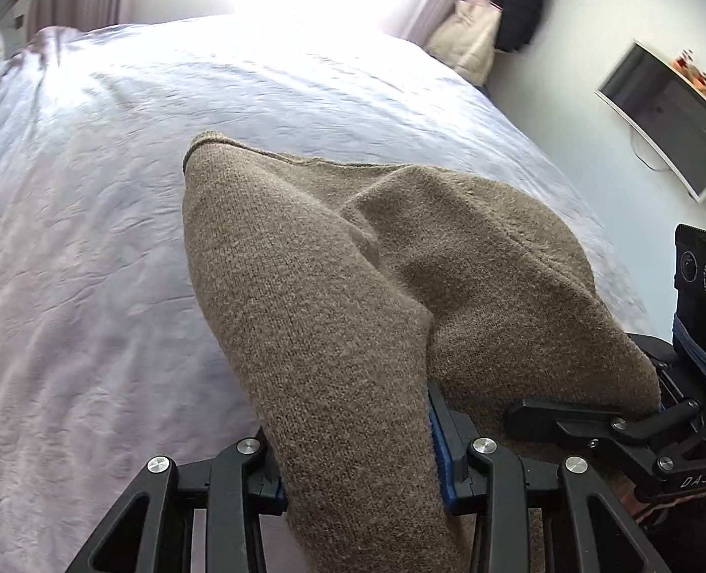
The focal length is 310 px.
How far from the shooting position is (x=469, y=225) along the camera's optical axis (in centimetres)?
14.8

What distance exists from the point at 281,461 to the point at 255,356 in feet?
0.110

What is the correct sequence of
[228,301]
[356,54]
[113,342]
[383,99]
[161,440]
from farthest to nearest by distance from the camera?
[356,54]
[383,99]
[113,342]
[161,440]
[228,301]

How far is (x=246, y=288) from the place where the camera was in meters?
0.102

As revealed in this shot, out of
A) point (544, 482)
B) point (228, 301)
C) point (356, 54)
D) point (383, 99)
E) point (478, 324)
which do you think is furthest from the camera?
point (356, 54)

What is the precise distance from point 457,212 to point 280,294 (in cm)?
10.3

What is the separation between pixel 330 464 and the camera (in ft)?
0.239

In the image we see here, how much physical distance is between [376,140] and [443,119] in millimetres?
271

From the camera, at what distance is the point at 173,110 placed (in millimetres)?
392

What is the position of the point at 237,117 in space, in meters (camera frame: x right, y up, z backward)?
(-0.182, 0.265, -0.411)

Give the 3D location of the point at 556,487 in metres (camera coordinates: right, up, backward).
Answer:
(0.055, -0.054, -0.058)

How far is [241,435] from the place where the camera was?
0.201m

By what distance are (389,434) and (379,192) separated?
13.2cm

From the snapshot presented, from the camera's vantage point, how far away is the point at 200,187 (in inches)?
5.33

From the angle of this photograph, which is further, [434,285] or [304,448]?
[434,285]

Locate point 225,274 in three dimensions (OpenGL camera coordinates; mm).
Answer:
(-47, 5, -108)

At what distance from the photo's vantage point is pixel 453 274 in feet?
0.456

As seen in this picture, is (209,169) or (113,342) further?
(113,342)

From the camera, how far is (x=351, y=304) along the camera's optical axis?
4.23 inches

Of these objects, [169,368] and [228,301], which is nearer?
[228,301]

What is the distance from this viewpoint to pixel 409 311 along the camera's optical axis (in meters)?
0.122

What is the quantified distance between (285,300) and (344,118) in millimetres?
492

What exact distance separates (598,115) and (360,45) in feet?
3.962
